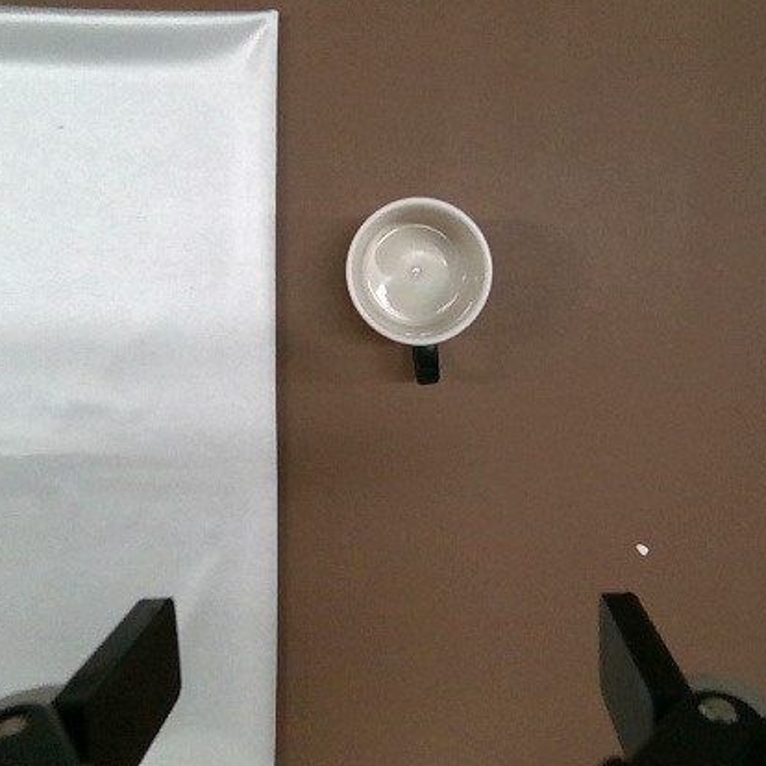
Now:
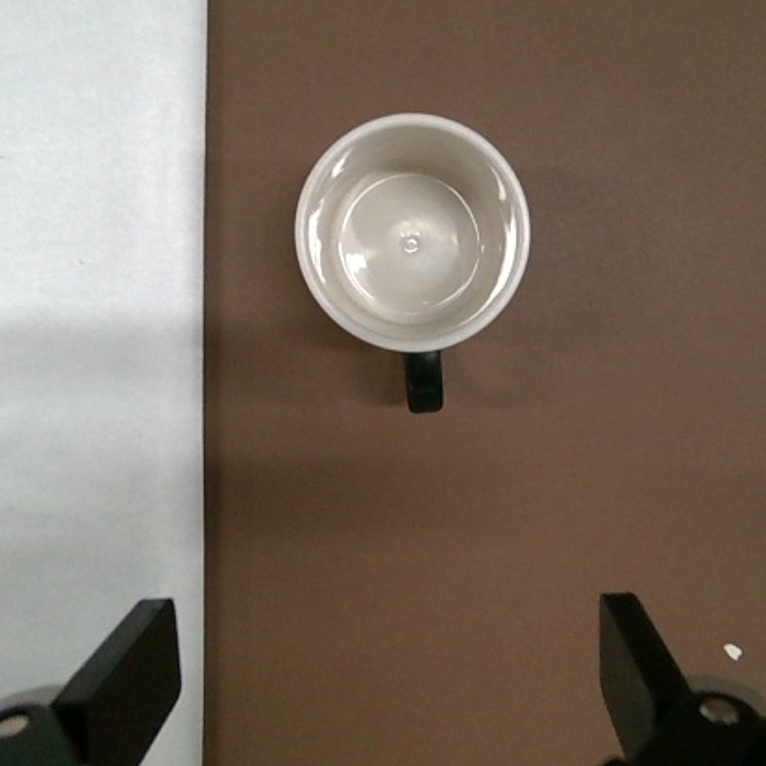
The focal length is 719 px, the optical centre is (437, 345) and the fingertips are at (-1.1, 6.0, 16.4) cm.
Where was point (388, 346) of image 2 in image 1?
[404, 341]
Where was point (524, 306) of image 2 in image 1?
[492, 312]
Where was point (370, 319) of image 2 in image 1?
[391, 323]
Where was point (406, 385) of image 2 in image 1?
[414, 367]
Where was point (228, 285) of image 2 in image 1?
[292, 303]
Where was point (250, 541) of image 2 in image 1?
[309, 481]
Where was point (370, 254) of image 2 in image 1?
[388, 279]
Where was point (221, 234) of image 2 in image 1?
[287, 268]
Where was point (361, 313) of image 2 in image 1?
[385, 320]
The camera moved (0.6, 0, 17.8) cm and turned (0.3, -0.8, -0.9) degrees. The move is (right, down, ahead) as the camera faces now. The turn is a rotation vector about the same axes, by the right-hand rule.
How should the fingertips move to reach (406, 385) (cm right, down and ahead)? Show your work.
Match in image 1: (414, 367)
Lens distortion: small
Without the rotation = (414, 367) rotated by (-0.3, 0.8, 0.9) degrees = (424, 370)
Shift in x = 424 - 406 = 18 px
Pixels from centre = 424 - 437 = -13 px
Depth = (focal length * move right - pixels from centre * move ahead) / shift = (719 * 0.6 - (-13) * 17.8) / 18 = (431.4 - (-231.4)) / 18 = 662.8 / 18 = 36.8 cm
Right of the camera = (x - centre x) * depth / focal length = (406 - 437) * 36.8 / 719 = -1.6 cm
Down from the camera = (y - centre y) * depth / focal length = (385 - 345) * 36.8 / 719 = 2.0 cm
Offset = (right, down, depth) - fingertips = (-1.6, 2.0, 36.8) - (-1.1, 6.0, 16.4) = (-0.5, -4.0, 20.4) cm
Between the fingers? no
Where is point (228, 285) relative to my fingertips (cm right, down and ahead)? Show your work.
Match in image 1: (292, 303)
Lens distortion: small
Without the rotation = (292, 303) rotated by (-0.3, 0.8, 0.9) degrees = (303, 305)
Shift in x = 303 - 228 = 75 px
Pixels from centre = 303 - 437 = -134 px
Depth = (focal length * move right - pixels from centre * move ahead) / shift = (719 * 0.6 - (-134) * 17.8) / 75 = (431.4 - (-2385.2)) / 75 = 2816.6 / 75 = 37.6 cm
Right of the camera = (x - centre x) * depth / focal length = (228 - 437) * 37.6 / 719 = -10.9 cm
Down from the camera = (y - centre y) * depth / focal length = (285 - 345) * 37.6 / 719 = -3.1 cm
Offset = (right, down, depth) - fingertips = (-10.9, -3.1, 37.6) - (-1.1, 6.0, 16.4) = (-9.8, -9.1, 21.2) cm
Between the fingers? no
